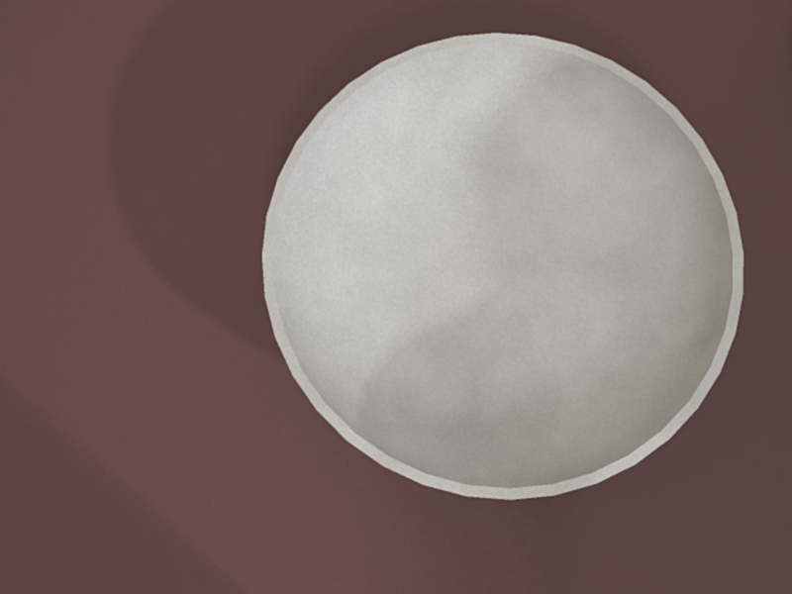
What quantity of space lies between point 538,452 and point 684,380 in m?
0.047

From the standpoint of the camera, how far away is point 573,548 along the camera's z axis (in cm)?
30.2

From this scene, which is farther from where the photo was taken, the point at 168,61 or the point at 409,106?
the point at 168,61

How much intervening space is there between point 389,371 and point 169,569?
0.292ft

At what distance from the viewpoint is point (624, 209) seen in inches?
12.44

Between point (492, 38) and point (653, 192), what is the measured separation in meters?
0.069

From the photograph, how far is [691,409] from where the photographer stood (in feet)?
0.907

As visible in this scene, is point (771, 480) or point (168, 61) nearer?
point (771, 480)

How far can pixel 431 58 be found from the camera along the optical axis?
11.89 inches

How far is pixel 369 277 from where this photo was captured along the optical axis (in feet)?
1.035

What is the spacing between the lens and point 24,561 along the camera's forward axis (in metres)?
0.301

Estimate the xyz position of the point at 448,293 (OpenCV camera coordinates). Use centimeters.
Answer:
(1.7, -0.1, 31.5)

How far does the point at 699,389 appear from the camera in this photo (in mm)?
278

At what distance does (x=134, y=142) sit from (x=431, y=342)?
11.9cm

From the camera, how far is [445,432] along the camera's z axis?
298mm

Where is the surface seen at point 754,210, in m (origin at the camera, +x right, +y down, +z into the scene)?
(0.117, -0.028, 0.325)

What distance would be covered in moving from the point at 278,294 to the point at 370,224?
0.151 feet

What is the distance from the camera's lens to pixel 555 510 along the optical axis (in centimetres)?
30.5

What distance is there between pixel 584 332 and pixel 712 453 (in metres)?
0.054

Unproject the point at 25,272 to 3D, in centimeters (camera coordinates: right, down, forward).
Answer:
(-11.9, -0.8, 32.1)

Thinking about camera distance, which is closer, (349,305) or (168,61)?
(349,305)
